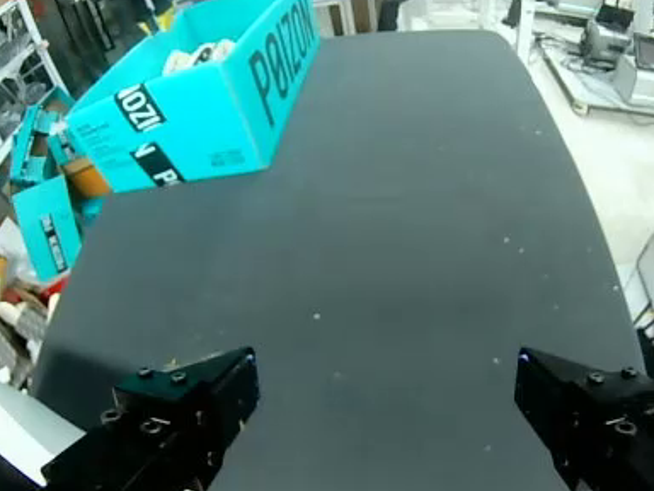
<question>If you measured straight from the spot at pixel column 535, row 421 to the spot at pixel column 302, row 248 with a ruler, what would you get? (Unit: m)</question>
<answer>0.290</answer>
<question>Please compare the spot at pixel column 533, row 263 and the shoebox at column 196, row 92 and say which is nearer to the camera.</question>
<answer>spot at pixel column 533, row 263</answer>
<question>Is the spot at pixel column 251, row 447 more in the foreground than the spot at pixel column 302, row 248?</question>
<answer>Yes</answer>
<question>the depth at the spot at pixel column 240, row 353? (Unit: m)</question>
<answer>0.109</answer>
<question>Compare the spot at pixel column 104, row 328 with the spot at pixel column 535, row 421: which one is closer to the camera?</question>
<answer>spot at pixel column 535, row 421</answer>
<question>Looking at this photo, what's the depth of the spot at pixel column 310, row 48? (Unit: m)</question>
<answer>0.596</answer>
